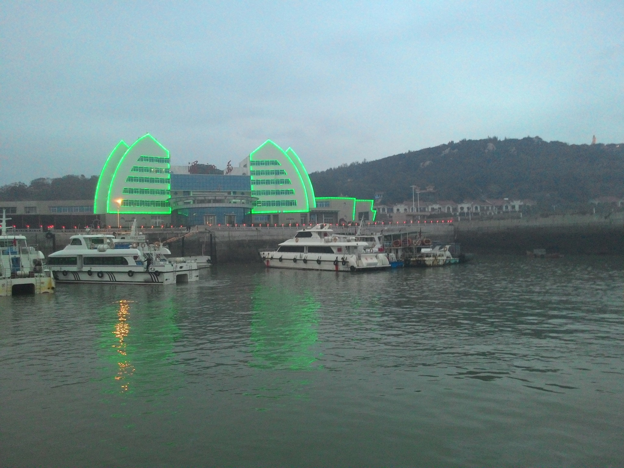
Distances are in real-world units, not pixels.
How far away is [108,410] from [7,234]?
37052 mm

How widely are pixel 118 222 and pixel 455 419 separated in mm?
70617

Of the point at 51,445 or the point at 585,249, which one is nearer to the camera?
the point at 51,445

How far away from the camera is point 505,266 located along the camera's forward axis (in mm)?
46469

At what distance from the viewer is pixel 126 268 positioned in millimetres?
37906

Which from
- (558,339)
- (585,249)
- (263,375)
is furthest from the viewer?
(585,249)

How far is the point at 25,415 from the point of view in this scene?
35.9ft

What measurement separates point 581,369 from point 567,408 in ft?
10.9

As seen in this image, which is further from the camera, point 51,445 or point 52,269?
point 52,269

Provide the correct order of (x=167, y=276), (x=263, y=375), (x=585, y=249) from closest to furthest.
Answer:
(x=263, y=375) < (x=167, y=276) < (x=585, y=249)

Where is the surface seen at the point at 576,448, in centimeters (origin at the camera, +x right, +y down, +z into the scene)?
(478, 387, 886)

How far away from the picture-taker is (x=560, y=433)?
372 inches

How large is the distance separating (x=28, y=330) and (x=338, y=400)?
51.0ft

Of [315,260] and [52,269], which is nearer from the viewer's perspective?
[52,269]

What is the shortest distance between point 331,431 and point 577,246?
60.5 meters

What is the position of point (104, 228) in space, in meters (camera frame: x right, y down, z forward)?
(-29.45, -0.71, 69.31)

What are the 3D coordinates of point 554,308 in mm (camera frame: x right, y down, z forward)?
(11498, 3530, 23188)

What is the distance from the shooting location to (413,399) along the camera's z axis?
37.3 ft

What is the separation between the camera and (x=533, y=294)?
1097 inches

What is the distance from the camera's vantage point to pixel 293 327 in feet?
66.2

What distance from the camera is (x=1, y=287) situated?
31484 mm

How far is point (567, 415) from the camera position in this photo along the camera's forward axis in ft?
33.8

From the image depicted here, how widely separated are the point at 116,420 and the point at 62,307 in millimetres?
19160
